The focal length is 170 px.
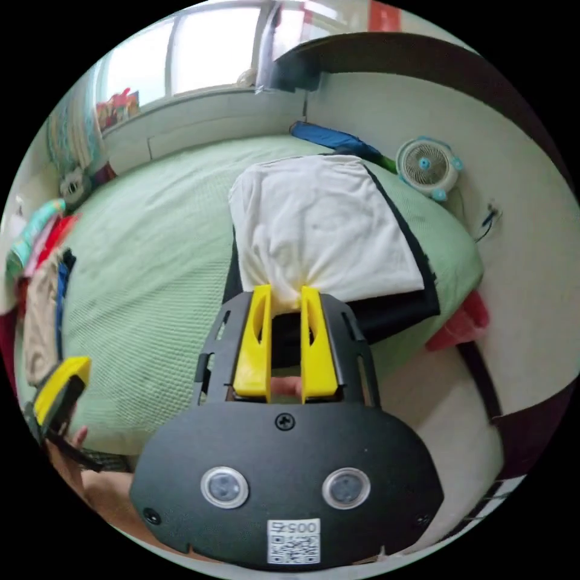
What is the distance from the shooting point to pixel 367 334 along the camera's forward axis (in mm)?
155

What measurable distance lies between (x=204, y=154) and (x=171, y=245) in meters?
0.863

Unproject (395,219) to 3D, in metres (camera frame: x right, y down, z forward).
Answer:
(0.156, -0.113, 0.211)

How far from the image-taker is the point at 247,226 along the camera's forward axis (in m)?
0.180

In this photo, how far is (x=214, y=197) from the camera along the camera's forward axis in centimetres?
37.1

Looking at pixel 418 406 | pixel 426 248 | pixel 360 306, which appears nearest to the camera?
pixel 360 306

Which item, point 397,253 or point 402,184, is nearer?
point 397,253

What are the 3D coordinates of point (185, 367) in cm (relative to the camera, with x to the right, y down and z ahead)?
(-13.2, 9.0, 17.5)

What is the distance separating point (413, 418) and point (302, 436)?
0.917 meters

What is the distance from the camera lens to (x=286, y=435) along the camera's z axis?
1.61 inches

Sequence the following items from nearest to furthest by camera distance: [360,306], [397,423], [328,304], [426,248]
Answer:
[397,423], [328,304], [360,306], [426,248]

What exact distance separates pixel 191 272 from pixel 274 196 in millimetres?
170

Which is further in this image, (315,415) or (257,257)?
(257,257)

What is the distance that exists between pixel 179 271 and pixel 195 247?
0.054m

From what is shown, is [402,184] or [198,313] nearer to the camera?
[198,313]

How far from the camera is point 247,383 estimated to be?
2.44 inches

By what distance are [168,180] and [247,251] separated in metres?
0.706

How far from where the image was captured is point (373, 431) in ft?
0.132

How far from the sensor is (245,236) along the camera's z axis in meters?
0.174

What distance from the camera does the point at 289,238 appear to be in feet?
0.556

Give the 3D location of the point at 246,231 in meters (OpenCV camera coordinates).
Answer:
(-0.049, -0.070, 0.176)

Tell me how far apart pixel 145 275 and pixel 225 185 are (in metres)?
0.339

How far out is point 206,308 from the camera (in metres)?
0.207
